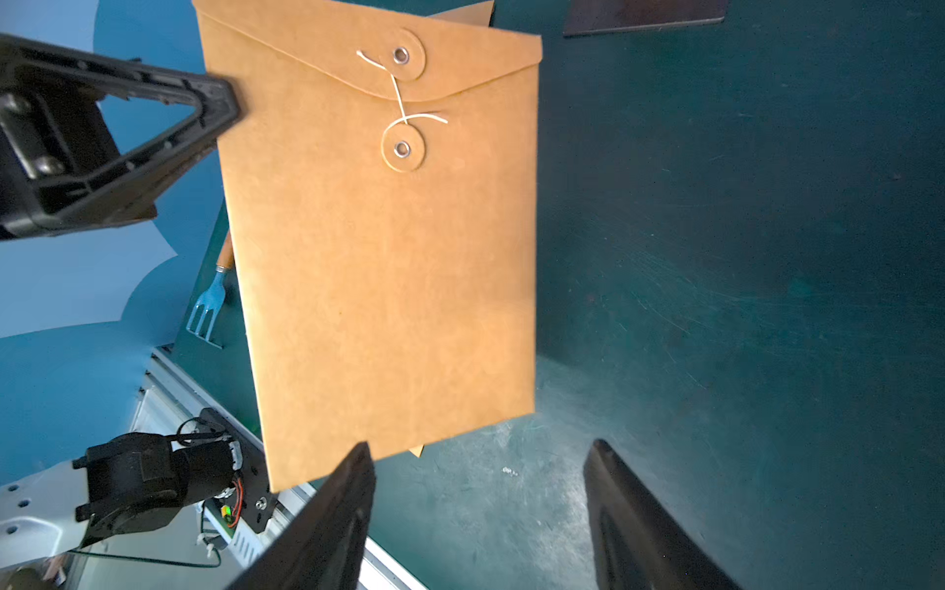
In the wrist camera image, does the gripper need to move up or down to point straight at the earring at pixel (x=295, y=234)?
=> This photo doesn't show any earring.
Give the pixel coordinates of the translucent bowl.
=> This image doesn't seem to have a translucent bowl in it.
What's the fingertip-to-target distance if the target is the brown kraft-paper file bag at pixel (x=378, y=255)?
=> 10.7 cm.
